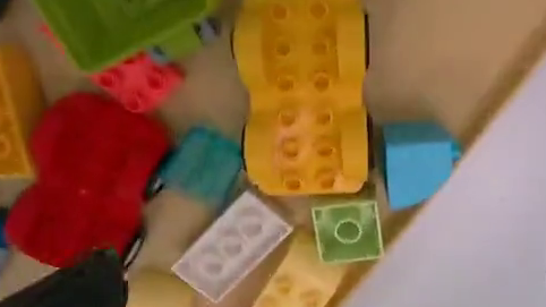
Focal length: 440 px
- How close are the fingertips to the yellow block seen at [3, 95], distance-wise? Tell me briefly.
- It's 8.1 inches.
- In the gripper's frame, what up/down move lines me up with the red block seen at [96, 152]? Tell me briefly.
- Move 1.7 inches down.
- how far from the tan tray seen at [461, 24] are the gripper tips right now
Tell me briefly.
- Around 6.2 inches to the tan tray.
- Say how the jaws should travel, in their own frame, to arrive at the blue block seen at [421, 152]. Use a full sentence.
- You'd move 1.5 inches to the right, 1.3 inches down and 4.0 inches forward.
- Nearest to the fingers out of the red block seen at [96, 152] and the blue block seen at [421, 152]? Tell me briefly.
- The closer one is the blue block.
